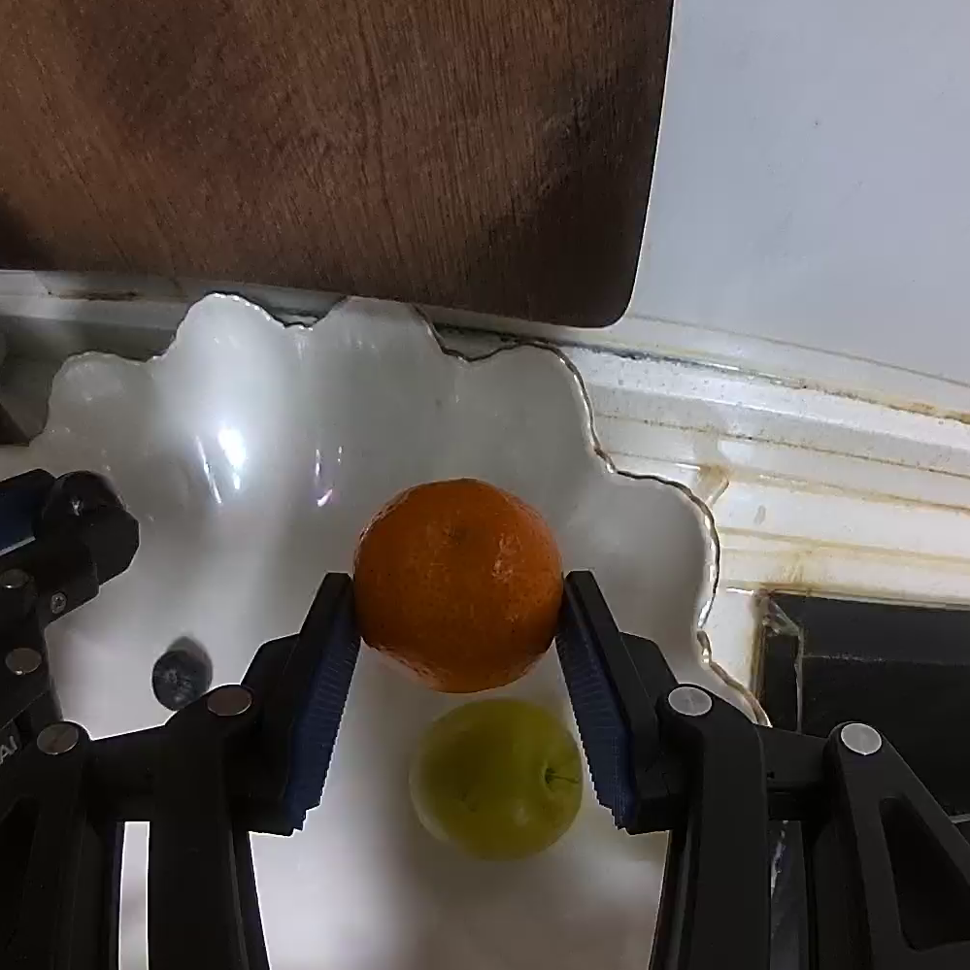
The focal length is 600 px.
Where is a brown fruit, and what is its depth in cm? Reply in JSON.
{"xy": [456, 571], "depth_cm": 10.4}
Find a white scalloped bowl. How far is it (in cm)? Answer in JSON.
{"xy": [251, 448], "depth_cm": 21.9}
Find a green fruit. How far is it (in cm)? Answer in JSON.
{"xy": [494, 772], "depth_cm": 13.1}
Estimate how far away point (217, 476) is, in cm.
21.9
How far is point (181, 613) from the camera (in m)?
0.20
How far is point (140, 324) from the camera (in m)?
0.25
